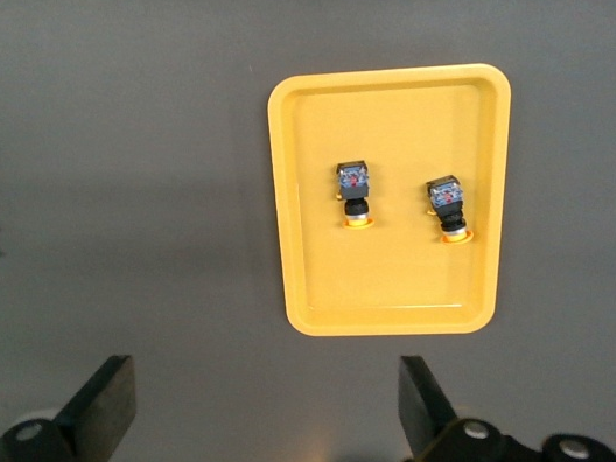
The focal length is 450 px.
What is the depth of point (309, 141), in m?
0.546
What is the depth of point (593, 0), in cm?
47.1
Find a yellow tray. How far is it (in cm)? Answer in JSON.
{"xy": [422, 124], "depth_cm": 52.7}
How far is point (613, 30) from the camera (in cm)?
47.8
